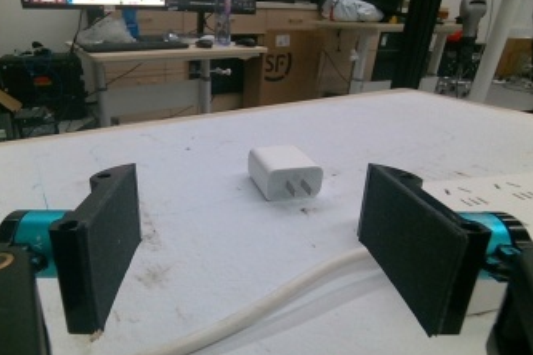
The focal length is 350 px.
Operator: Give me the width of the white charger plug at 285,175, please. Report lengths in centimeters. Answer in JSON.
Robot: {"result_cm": 5.8}
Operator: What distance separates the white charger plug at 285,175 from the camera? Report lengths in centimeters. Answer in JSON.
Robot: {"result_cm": 26.5}
